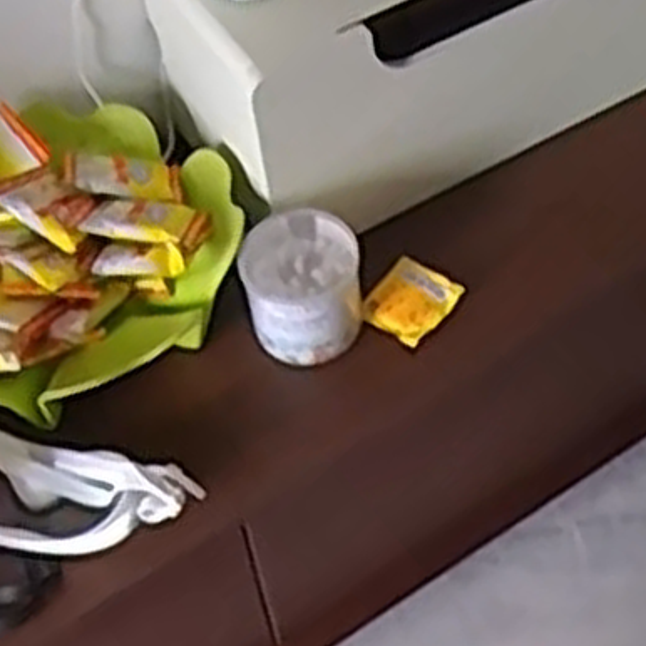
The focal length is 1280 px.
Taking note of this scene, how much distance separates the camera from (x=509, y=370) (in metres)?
1.029

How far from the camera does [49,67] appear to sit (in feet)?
3.647

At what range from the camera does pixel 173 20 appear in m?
1.085

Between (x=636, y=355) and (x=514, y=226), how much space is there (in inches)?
7.05

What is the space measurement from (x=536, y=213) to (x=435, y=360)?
0.595 feet

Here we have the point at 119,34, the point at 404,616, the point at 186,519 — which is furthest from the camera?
the point at 404,616

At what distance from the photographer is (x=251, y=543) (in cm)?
97.6

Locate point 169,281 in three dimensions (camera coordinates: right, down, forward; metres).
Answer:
(-0.116, -0.032, 0.985)

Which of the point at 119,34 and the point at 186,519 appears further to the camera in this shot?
the point at 119,34

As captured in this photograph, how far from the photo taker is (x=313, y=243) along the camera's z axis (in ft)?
3.270

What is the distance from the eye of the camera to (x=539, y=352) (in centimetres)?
103.9

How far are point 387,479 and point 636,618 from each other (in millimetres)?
408

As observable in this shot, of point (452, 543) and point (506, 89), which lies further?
point (452, 543)

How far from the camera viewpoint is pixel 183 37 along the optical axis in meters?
1.072

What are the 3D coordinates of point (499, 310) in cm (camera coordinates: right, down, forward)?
(14.2, -1.0, 101.9)

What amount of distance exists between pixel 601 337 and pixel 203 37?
41.8 centimetres

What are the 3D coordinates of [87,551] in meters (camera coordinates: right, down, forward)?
(-0.160, 0.155, 0.900)

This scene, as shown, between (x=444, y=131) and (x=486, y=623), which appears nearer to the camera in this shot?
(x=444, y=131)

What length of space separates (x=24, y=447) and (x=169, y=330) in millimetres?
137

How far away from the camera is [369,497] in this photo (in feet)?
3.399

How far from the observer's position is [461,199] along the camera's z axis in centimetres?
109.2

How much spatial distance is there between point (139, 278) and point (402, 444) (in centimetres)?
24.0

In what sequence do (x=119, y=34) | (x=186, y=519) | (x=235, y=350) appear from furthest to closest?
1. (x=119, y=34)
2. (x=235, y=350)
3. (x=186, y=519)
